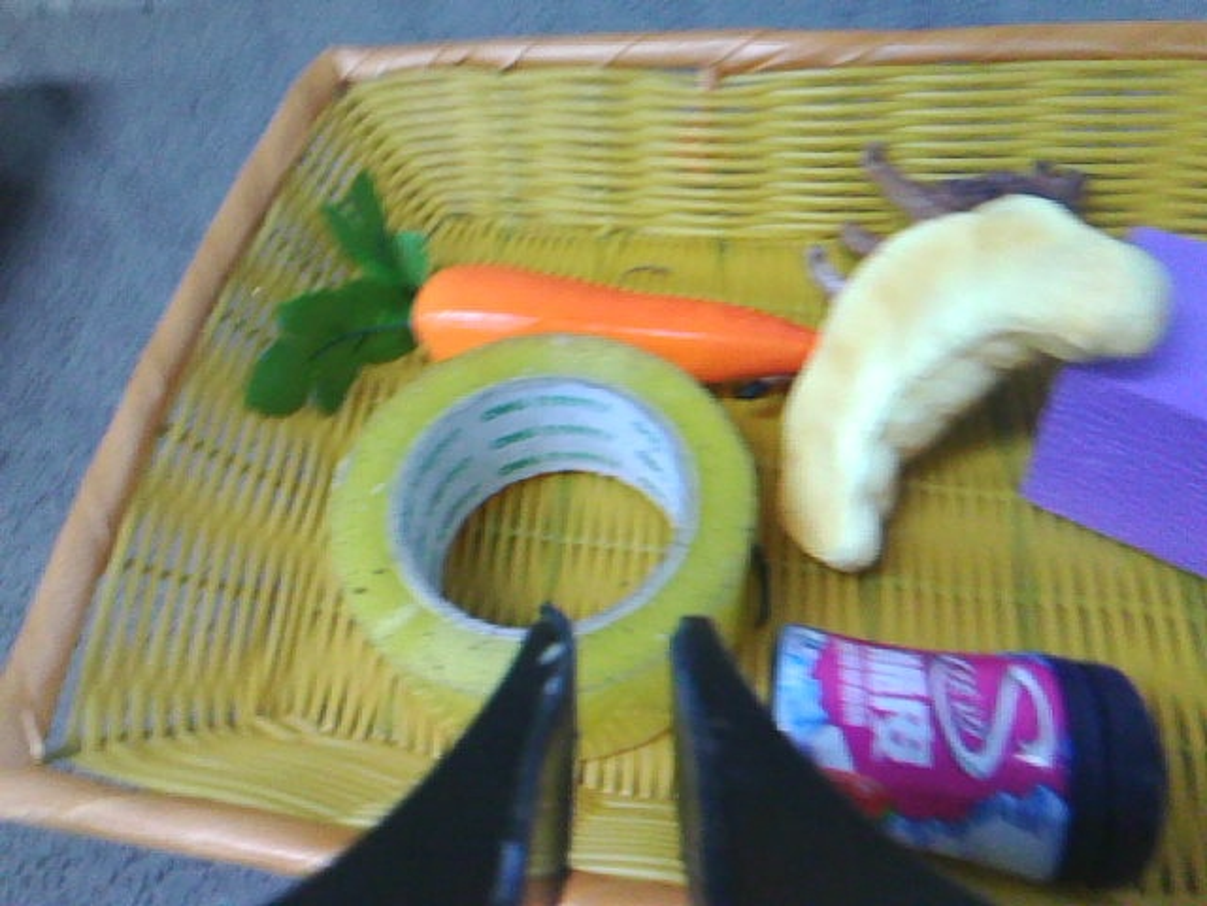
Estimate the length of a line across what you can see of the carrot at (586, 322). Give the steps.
True size ≈ 13.3 cm
Endpoints: (414, 308), (816, 341)
Apparent size = √((816 − 414)² + (341 − 308)²) = 403 px
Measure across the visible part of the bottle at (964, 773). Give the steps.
True size ≈ 4.4 cm
Endpoints: (955, 855), (978, 653)
Apparent size = √((978 − 955)² + (855 − 653)²) = 203 px
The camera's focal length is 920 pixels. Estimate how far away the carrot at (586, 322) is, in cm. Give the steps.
Distance = focal length × true size ÷ apparent size = 920 × 13.3 ÷ 403 = 30.4 cm
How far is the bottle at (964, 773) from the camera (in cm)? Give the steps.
Distance = focal length × true size ÷ apparent size = 920 × 4.4 ÷ 203 = 19.9 cm
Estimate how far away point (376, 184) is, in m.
0.358
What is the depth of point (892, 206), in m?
0.337
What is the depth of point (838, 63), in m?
0.322
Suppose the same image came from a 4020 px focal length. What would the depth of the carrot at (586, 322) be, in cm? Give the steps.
Distance = focal length × true size ÷ apparent size = 4020 × 13.3 ÷ 403 = 132.7 cm
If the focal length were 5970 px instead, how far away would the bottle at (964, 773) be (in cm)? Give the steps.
Distance = focal length × true size ÷ apparent size = 5970 × 4.4 ÷ 203 = 129.4 cm
